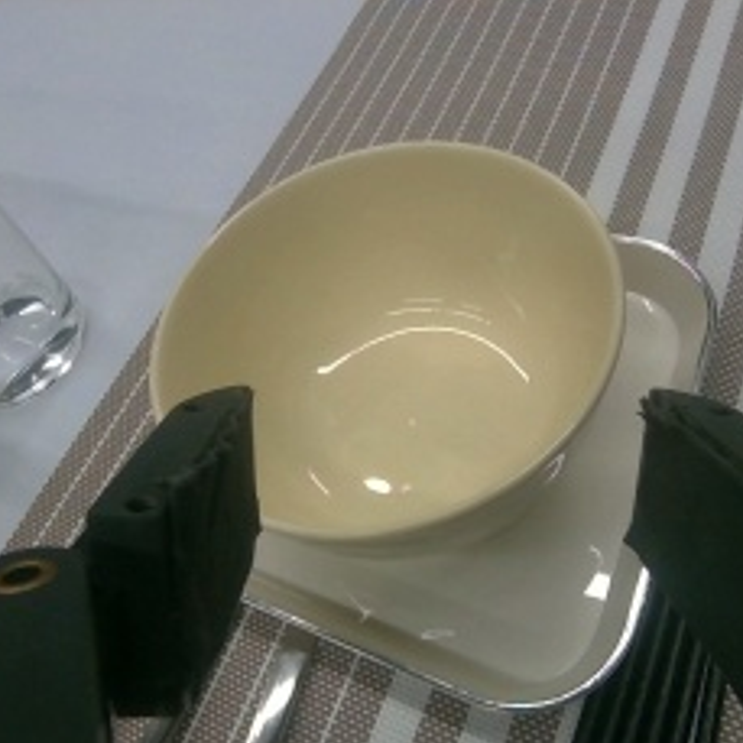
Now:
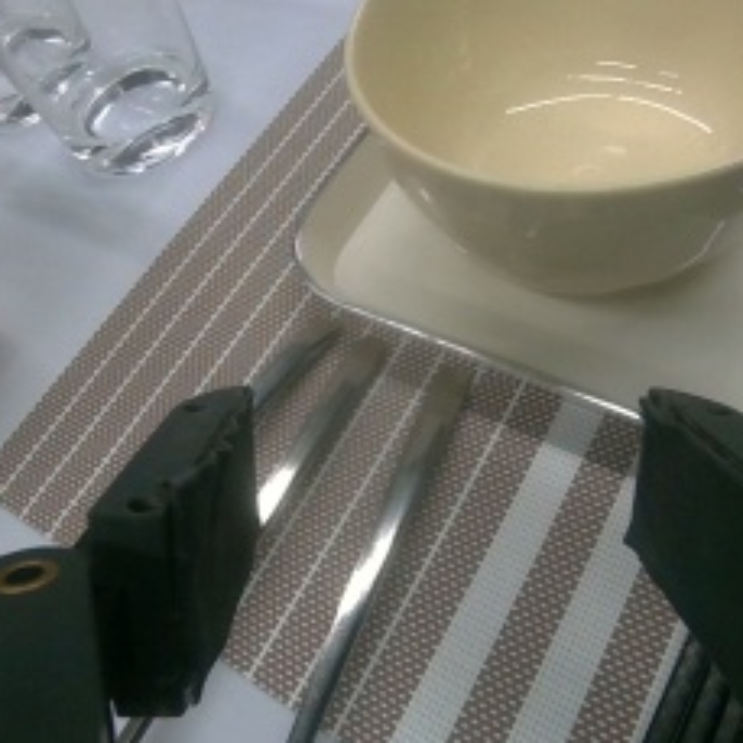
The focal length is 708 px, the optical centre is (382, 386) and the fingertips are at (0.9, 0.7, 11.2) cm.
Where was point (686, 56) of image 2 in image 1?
[487, 292]
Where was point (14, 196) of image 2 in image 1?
out of view
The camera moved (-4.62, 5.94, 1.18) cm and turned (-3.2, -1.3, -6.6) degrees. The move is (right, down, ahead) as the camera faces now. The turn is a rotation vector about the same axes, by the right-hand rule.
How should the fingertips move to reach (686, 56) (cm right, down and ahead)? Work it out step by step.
Same point in image 1: (487, 292)
Lens distortion: small
With the camera's turn undone = (487, 292) rotated by (3.2, 1.3, 6.6) degrees = (517, 265)
Disparity in y = 265 − 56 = 209 px
Pixels from centre = 265 − 386 = -121 px
Depth = (focal length × move down − pixels from centre × move ahead) / disparity = (708 × 5.94 − (-121) × 1.18) / 209 = (4205.52 − (-142.78)) / 209 = 4348.3 / 209 = 20.8 cm
Right of the camera = (x − centre x) × depth / focal length = (686 − 382) × 20.8 / 708 = 8.9 cm
Down from the camera = (y − centre y) × depth / focal length = (56 − 386) × 20.8 / 708 = -9.7 cm
From the fingertips = (right, down, depth) − fingertips = (8.9, -9.7, 20.8) − (0.9, 0.7, 11.2) = (8.0, -10.4, 9.6) cm
Would the fingertips close on that exact spot? no
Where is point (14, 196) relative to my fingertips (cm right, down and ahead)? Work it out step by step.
Same point in image 1: out of view, so can't triangulate
Depth by eye ≈ 28.8 cm
Right of the camera = (x − centre x) × depth / focal length = (14 − 382) × 28.8 / 708 = -15.0 cm
Down from the camera = (y − centre y) × depth / focal length = (196 − 386) × 28.8 / 708 = -7.7 cm
From the fingertips = (right, down, depth) − fingertips = (-15.0, -7.7, 28.8) − (0.9, 0.7, 11.2) = (-15.9, -8.4, 17.6) cm
Would the fingertips close on that exact spot? no
